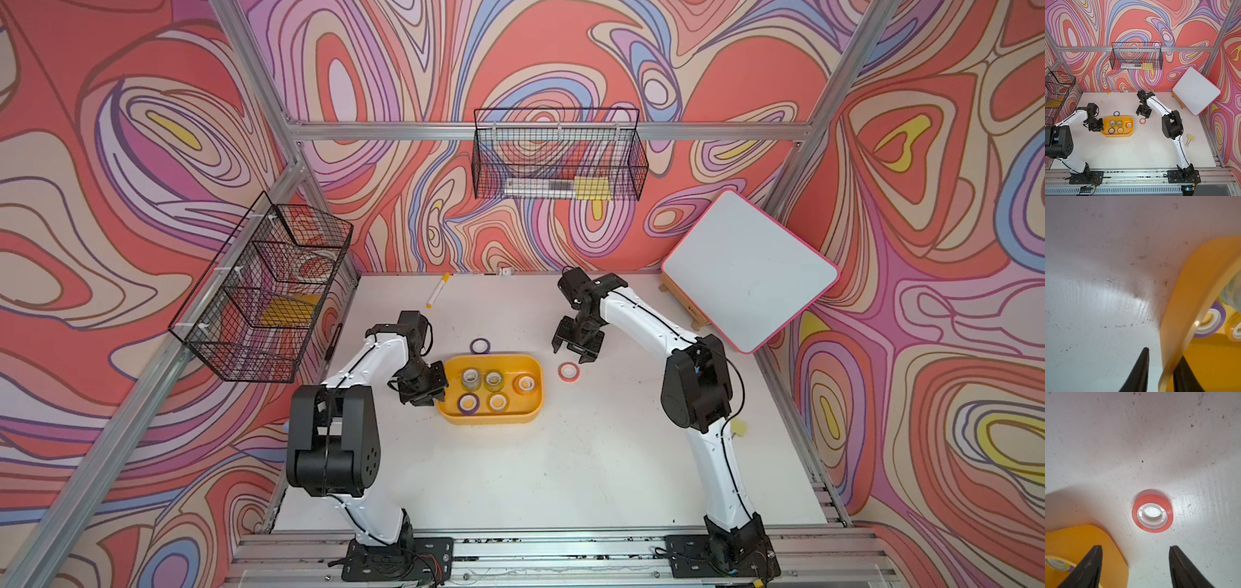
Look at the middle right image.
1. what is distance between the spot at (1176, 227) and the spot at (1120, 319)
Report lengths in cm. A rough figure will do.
11
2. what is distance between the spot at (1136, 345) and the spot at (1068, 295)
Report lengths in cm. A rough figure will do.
10
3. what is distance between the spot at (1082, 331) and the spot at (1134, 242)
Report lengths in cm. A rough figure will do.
11
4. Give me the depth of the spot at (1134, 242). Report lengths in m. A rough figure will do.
0.10
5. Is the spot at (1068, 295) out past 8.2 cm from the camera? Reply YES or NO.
YES.
